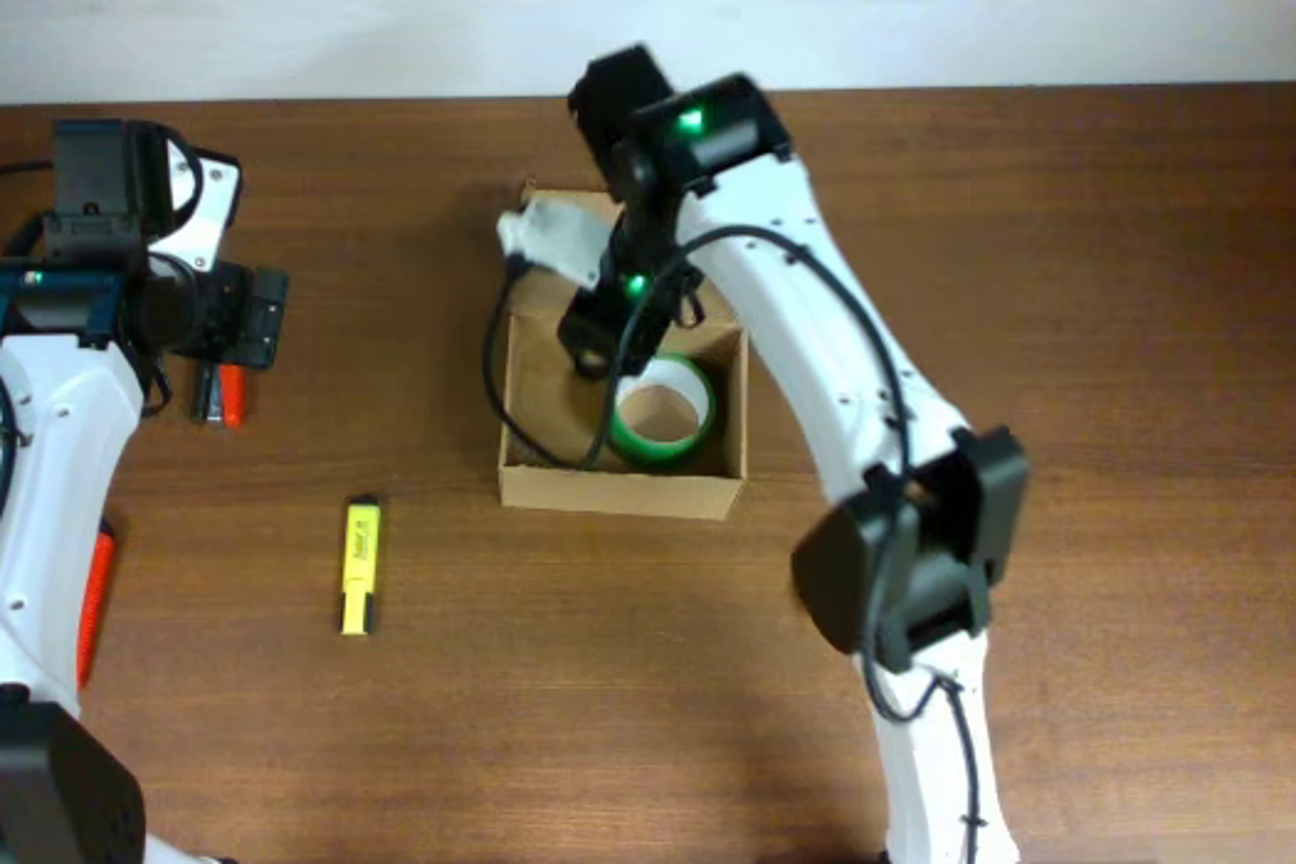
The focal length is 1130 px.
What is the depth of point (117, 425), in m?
0.53
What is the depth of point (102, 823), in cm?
45.2
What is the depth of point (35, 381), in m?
0.50
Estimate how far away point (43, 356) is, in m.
0.51
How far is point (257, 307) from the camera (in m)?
0.74
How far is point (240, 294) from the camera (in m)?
0.72
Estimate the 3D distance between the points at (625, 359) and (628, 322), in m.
0.03
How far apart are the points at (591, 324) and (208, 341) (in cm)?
24.6
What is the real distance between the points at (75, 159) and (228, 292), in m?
0.15
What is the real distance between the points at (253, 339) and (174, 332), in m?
0.15
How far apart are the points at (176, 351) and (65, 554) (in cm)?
26.8
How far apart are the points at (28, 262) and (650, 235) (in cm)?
33.9
